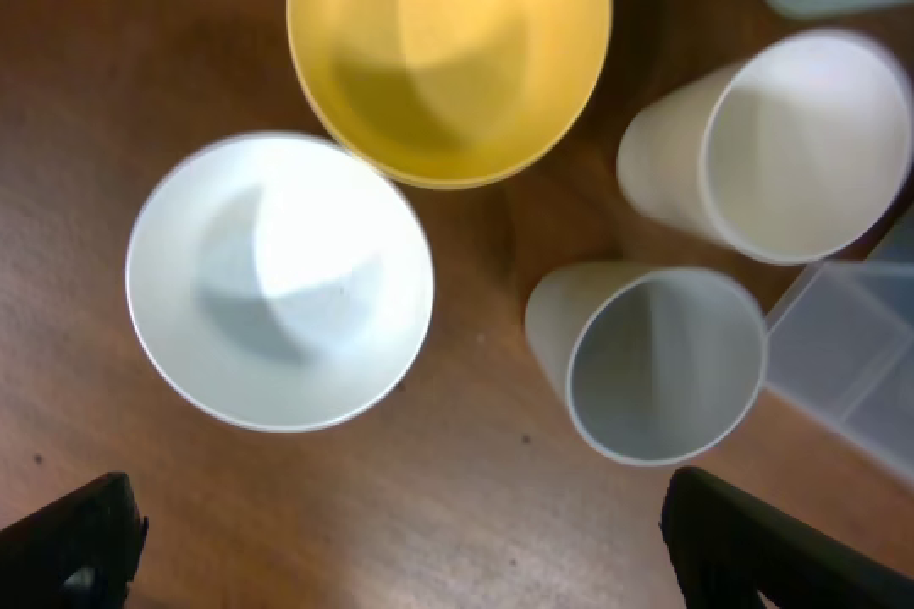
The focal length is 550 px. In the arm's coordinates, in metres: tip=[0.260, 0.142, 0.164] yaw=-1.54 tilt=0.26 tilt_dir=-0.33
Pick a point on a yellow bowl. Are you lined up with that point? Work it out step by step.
Yellow bowl: pixel (449, 82)
Going straight down, the gripper lands at: (372, 297)
Offset right in the picture ≈ 0.035 m
Offset up in the picture ≈ 0.099 m
Picture right, in the arm's axes = (cos(yaw), sin(yaw)) = (cos(-1.54), sin(-1.54)) = (0.031, -1.000)
Picture up, in the arm's axes = (-sin(yaw), cos(yaw)) = (1.000, 0.031)
Move = offset right × picture right + offset up × picture up = 0.035 × (0.031, -1.000) + 0.099 × (1.000, 0.031) = (0.100, -0.032) m
New position = tip + move = (0.260, 0.142) + (0.100, -0.032) = (0.360, 0.110) m
Distance to move = √(0.100² + (-0.032)²) = 0.105 m
Lined up (within 0.02 m)? 0.105 ≥ 0.02, so no
